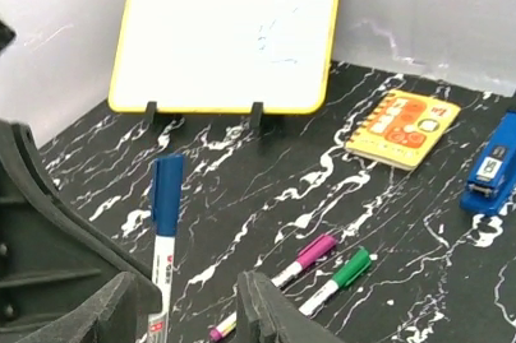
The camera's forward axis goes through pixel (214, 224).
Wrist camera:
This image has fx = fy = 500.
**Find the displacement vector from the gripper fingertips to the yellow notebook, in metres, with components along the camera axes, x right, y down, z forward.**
(0.211, -0.123, 0.376)

